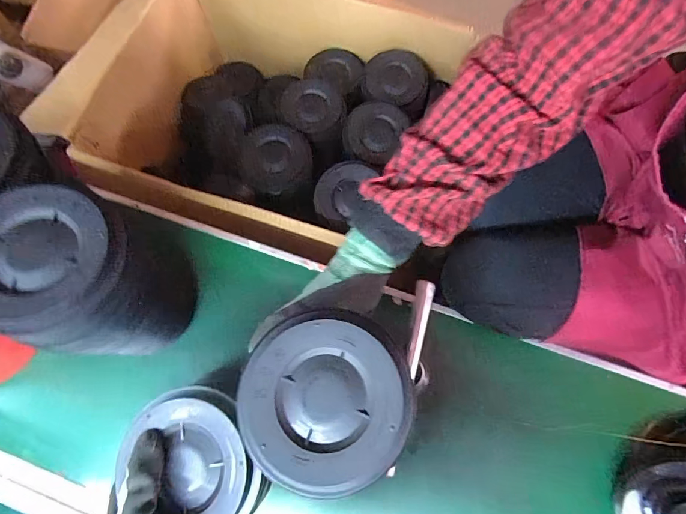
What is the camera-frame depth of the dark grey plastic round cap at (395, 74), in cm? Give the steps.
Opposite edges: (363, 78), (428, 78)
True size across the view ≈ 12.2 cm
Apparent size = 428 − 363 = 65 px
Focal length ≈ 370 px
Distance = focal length × true size ÷ apparent size = 370 × 12.2 ÷ 65 = 69.4 cm
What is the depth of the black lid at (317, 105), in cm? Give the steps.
Opposite edges: (288, 86), (335, 125)
True size across the view ≈ 11.1 cm
Apparent size = √((335 − 288)² + (125 − 86)²) = 61 px
Distance = focal length × true size ÷ apparent size = 370 × 11.1 ÷ 61 = 67.3 cm
